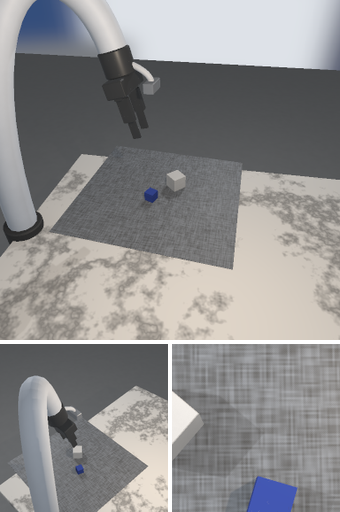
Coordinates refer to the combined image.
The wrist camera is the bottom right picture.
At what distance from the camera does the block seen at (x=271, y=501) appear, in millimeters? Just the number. 272
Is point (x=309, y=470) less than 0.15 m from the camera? no
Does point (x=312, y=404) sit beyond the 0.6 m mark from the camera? no
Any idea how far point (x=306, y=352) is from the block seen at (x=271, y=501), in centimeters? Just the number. 11.4
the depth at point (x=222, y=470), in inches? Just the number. 11.8
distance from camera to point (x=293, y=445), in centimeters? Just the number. 30.5
